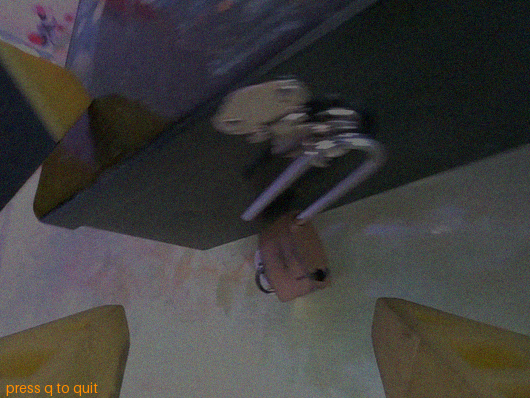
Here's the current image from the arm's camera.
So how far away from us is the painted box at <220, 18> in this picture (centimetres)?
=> 9.4 cm
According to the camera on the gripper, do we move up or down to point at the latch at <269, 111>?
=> up
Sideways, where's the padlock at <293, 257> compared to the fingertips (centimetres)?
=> 1.7 cm to the right
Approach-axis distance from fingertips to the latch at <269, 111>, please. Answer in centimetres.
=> 1.5 cm
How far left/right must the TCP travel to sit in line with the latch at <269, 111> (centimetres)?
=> 0.4 cm to the right
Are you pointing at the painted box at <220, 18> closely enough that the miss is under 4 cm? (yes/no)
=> no
